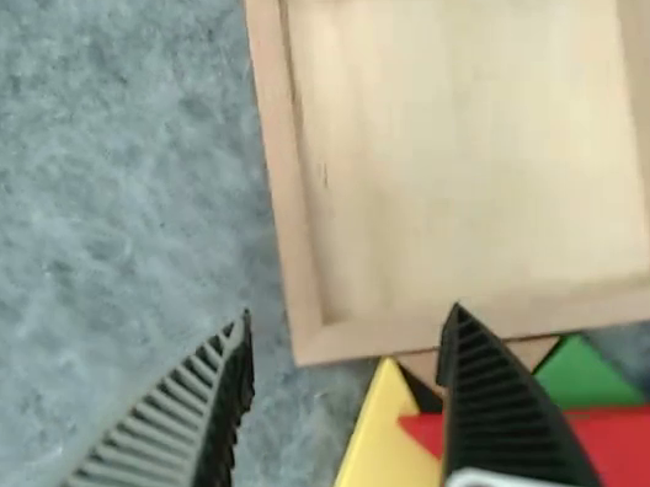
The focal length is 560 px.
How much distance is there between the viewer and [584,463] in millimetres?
82

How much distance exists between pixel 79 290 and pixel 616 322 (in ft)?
0.47

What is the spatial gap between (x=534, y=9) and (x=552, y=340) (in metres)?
0.08

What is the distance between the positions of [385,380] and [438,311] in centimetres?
2.3

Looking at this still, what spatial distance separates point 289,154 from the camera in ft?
0.46

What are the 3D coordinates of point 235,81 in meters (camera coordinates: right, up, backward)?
(-0.023, 0.042, -0.147)

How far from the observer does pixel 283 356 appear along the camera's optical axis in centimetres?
15.0

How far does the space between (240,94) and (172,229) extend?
0.132 ft

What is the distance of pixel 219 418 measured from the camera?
0.304 feet

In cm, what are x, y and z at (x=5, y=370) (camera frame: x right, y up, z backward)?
(-8.7, -3.5, -14.9)

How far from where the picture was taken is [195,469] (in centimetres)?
8.0

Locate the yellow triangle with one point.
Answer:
(382, 485)

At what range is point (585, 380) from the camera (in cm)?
14.6

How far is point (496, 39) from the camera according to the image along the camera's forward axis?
0.14 metres

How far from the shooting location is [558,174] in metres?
0.15
